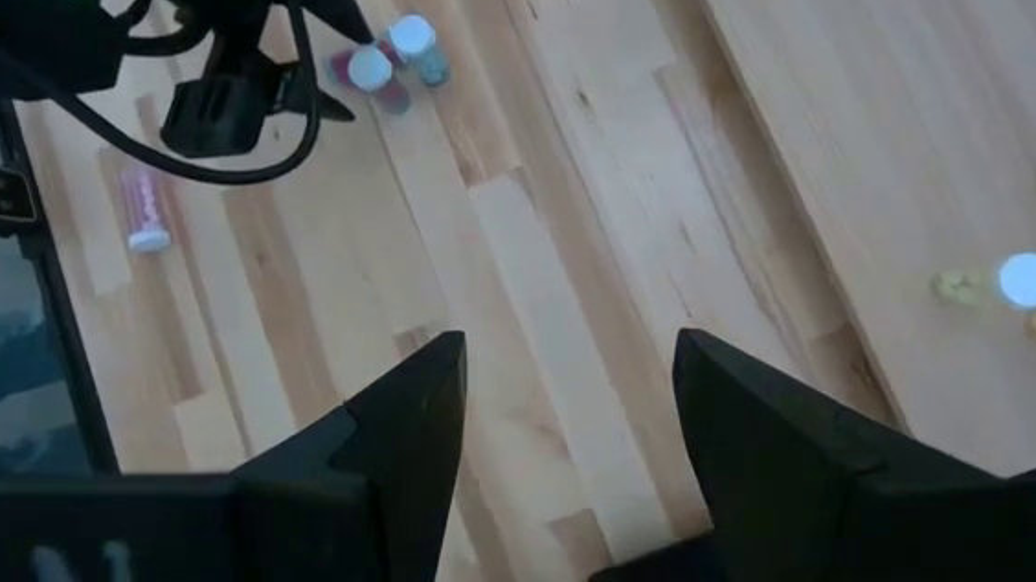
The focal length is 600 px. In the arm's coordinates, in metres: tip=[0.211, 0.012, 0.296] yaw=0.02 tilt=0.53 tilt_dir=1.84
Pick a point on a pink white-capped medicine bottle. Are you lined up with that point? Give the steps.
Pink white-capped medicine bottle: pixel (147, 234)
Going straight down, the gripper lands at: (595, 348)
Offset right in the picture ≈ -0.322 m
Offset up in the picture ≈ 0.080 m
Picture right, in the arm's axes = (cos(yaw), sin(yaw)) = (cos(0.02), sin(0.02)) = (1.000, 0.020)
Picture up, in the arm's axes = (-sin(yaw), cos(yaw)) = (-0.020, 1.000)
Move = offset right · picture right + offset up · picture up = -0.322 · (1.000, 0.020) + 0.080 · (-0.020, 1.000) = (-0.324, 0.074) m
Target = tip + move = (0.211, 0.012) + (-0.324, 0.074) = (-0.113, 0.086) m
Distance to move = √((-0.324)² + 0.074²) = 0.332 m
Lined up (within 0.02 m)? 0.332 ≥ 0.02, so no
